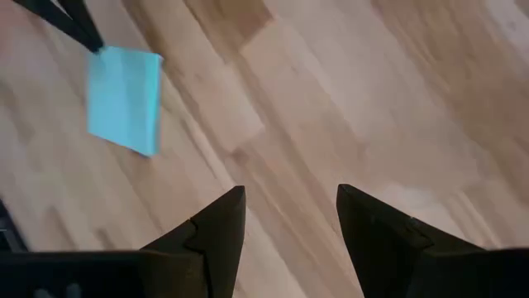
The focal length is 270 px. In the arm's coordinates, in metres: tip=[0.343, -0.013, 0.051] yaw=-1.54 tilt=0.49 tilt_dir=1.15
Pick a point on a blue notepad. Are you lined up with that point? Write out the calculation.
Blue notepad: at (124, 69)
Spot straight below the gripper: (329, 166)
Gap right in the image: about -0.166 m
Gap up in the image: about 0.064 m
Image right, in the arm's axes = (cos(yaw), sin(yaw)) = (cos(-1.54), sin(-1.54)) = (0.031, -1.000)
Image up, in the arm's axes = (-sin(yaw), cos(yaw)) = (1.000, 0.031)
Move = gap right * image right + gap up * image up = -0.166 * (0.031, -1.000) + 0.064 * (1.000, 0.031) = (0.059, 0.168) m
Goal = tip + move = (0.343, -0.013) + (0.059, 0.168) = (0.402, 0.155) m
Distance to move = sqrt(0.059^2 + 0.168^2) = 0.178 m
Lined up (within 0.02 m)? 0.178 >= 0.02, so no
